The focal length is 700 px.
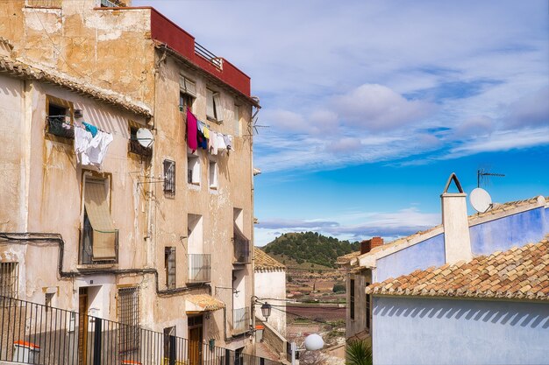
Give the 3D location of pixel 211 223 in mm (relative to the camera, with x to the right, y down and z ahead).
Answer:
(-2364, 1554, 26281)

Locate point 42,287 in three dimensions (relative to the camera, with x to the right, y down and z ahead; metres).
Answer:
(-5.56, 2.52, 16.72)

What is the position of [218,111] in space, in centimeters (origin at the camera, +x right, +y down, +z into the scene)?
(-218, -278, 2733)

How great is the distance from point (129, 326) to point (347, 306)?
31.0ft

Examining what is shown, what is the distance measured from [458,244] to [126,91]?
448 inches

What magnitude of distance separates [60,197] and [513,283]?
1105 centimetres

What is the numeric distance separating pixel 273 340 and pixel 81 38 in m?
18.0

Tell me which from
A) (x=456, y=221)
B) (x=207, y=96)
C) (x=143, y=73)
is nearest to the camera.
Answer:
(x=456, y=221)

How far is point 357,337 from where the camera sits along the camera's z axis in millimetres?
22469

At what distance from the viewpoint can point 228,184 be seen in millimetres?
27969

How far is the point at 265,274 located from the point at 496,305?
2358 centimetres

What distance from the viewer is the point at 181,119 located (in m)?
24.0

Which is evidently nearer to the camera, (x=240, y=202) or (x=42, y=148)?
(x=42, y=148)

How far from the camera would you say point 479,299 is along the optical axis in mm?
15617

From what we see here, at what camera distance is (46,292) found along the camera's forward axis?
1684 cm

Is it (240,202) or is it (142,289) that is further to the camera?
(240,202)

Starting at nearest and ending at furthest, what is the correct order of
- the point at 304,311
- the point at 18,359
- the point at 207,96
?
1. the point at 18,359
2. the point at 207,96
3. the point at 304,311

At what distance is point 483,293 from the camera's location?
50.2 ft

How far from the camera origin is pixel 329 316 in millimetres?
55281

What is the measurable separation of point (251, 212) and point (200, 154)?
219 inches

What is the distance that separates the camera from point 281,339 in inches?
1326

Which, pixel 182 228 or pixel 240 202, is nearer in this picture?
pixel 182 228

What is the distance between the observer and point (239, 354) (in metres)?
28.1
